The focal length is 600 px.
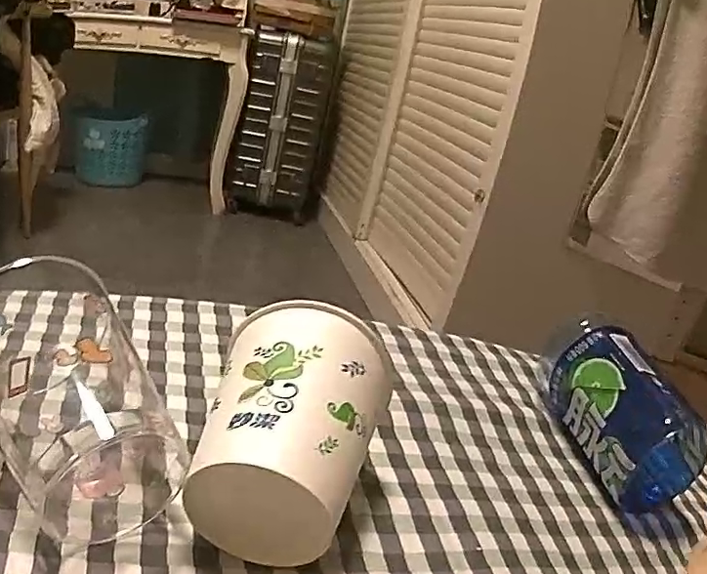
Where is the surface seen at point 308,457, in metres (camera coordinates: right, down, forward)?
(-0.013, 0.052, 0.179)

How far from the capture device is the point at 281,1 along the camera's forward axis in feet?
6.446

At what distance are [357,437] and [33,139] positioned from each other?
160.5 cm

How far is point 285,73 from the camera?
2.024 metres

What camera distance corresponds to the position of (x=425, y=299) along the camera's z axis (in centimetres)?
145.7

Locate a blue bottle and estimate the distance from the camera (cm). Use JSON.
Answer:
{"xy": [625, 420], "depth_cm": 29.3}

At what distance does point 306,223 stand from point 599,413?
6.678ft

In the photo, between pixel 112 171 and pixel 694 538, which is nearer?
pixel 694 538

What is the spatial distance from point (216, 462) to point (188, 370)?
0.127m

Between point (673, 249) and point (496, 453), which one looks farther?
point (673, 249)

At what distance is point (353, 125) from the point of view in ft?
6.980

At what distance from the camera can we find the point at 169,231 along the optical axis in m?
1.902

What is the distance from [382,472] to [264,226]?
1.949 meters

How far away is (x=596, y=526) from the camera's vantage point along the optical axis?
0.275m

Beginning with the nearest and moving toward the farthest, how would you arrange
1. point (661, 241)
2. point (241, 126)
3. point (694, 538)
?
point (694, 538) → point (661, 241) → point (241, 126)

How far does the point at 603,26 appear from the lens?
103.4 cm

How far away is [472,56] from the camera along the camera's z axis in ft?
4.430

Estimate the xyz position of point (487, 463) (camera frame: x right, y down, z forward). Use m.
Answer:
(0.071, 0.085, 0.295)

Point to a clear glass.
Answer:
(68, 420)

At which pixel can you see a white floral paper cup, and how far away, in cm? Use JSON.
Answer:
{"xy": [293, 434], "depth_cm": 18.2}
